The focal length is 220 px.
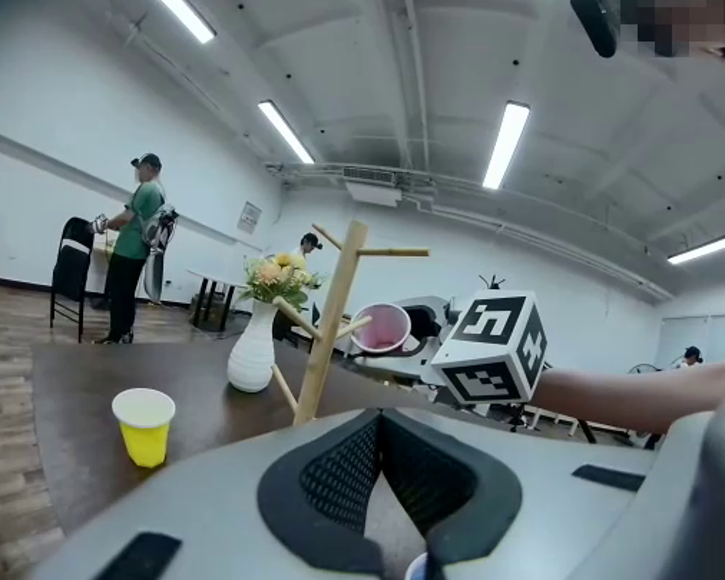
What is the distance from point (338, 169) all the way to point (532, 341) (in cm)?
394.4

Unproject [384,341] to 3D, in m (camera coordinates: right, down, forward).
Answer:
(0.029, 0.069, 0.281)

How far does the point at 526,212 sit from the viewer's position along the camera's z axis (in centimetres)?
293.4

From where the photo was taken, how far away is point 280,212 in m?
4.469

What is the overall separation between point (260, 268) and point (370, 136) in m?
3.229

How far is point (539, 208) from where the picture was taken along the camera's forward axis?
286.7 cm

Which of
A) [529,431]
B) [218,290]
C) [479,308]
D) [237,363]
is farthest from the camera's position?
[218,290]

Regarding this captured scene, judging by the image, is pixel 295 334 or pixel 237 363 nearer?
pixel 237 363

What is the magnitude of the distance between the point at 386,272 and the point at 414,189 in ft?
4.657

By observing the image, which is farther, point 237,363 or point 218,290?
point 218,290

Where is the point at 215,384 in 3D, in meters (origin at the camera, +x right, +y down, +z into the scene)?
(-0.319, 0.199, 0.397)

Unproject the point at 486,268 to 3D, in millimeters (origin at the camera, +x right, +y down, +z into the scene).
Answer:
(1956, -358, 3126)

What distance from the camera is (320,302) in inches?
151.15

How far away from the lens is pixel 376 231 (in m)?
3.790

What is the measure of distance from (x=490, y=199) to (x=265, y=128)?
384.7 centimetres

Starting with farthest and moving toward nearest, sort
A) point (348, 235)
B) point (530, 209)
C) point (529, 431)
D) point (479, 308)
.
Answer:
point (530, 209)
point (529, 431)
point (348, 235)
point (479, 308)

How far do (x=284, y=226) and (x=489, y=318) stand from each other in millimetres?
4741

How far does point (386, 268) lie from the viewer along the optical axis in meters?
3.613

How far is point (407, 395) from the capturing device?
26.61 inches

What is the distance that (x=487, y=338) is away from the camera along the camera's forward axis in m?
0.142

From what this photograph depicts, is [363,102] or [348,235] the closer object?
[348,235]

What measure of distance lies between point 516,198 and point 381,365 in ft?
13.402

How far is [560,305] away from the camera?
2.666 m
